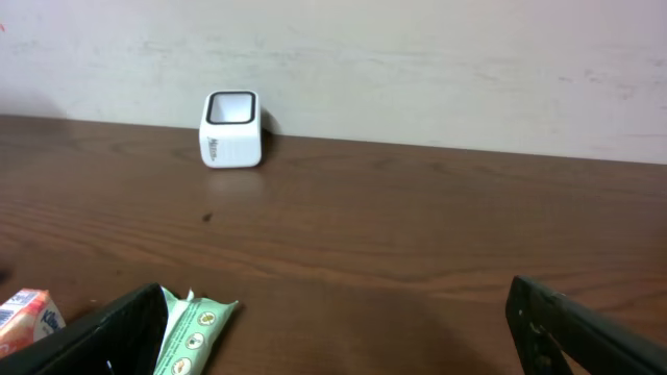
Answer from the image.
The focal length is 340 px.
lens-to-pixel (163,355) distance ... 23 cm.
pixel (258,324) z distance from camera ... 28 cm.
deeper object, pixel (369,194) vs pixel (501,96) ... Pixel (501,96).
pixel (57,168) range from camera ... 50 cm.
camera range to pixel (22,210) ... 41 cm.
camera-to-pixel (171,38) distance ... 57 cm.
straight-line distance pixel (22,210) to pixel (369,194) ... 43 cm.
